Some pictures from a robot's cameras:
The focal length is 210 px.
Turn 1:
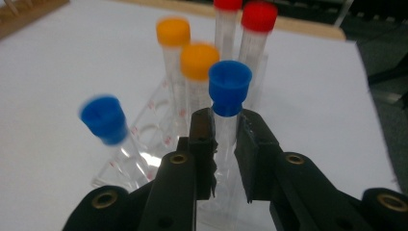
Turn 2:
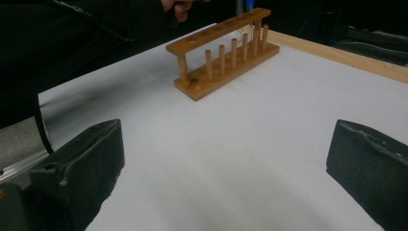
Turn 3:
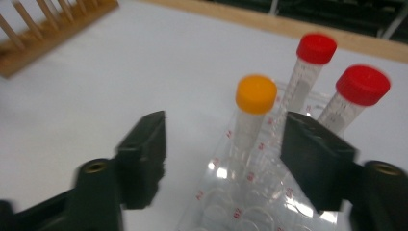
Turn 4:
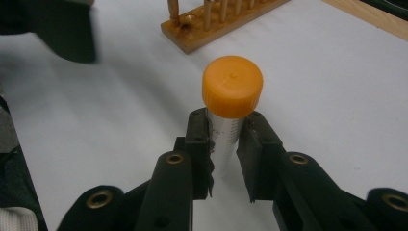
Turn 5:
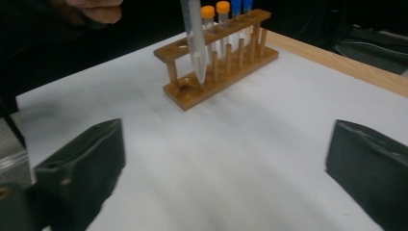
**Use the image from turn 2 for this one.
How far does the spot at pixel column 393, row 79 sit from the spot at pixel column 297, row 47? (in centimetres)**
They're about 20.3 cm apart.

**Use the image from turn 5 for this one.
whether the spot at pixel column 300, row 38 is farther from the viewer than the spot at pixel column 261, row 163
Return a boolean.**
True

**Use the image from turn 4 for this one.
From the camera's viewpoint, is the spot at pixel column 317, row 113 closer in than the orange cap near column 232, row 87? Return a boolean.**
False

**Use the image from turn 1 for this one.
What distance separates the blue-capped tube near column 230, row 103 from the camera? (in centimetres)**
7.3 cm from the camera.

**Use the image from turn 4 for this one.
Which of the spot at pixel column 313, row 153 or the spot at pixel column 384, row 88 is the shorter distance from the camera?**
The spot at pixel column 313, row 153, by the look of it.

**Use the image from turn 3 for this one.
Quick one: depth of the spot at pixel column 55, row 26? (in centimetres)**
Depth: 33.2 cm.

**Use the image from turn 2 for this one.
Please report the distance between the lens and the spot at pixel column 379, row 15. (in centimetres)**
Looks like 169.4 cm.

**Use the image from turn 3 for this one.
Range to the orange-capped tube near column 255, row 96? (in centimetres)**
Approximately 10.7 cm.

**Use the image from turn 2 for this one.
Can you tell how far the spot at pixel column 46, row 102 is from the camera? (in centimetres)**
Around 40.7 cm.

